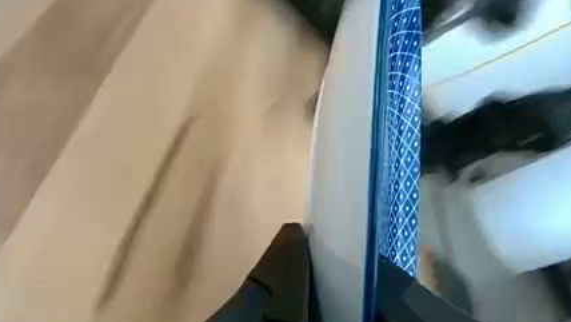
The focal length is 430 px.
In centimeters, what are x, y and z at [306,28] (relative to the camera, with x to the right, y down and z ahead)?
(2.4, -15.4, 51.0)

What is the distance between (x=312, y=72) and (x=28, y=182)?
34.5 centimetres

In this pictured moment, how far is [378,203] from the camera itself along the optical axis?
0.07 m

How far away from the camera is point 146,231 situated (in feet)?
0.70

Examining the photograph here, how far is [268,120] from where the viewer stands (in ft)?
1.16

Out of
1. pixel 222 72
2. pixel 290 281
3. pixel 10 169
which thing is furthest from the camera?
pixel 222 72

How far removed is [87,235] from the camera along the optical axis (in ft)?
0.61

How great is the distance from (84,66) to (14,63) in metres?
0.04

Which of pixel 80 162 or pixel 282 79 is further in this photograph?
pixel 282 79

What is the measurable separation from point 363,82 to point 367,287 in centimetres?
3.6

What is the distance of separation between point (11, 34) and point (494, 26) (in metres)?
0.30

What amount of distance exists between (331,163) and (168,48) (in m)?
0.25

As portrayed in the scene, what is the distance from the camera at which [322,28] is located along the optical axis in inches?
20.20

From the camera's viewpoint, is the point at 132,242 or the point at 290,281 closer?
the point at 290,281

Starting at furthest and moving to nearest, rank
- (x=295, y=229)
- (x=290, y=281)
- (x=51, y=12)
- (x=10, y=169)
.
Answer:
(x=51, y=12)
(x=10, y=169)
(x=295, y=229)
(x=290, y=281)

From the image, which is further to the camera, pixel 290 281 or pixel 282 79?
pixel 282 79

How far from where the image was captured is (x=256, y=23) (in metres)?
0.42

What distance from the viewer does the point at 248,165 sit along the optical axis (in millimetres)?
305

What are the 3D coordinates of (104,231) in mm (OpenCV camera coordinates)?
(-84, 33, 195)

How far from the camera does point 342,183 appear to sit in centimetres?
7.8

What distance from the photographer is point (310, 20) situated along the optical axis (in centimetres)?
50.8

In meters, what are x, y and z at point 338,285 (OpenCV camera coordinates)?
(0.009, 0.022, 0.076)

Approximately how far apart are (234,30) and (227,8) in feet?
0.09
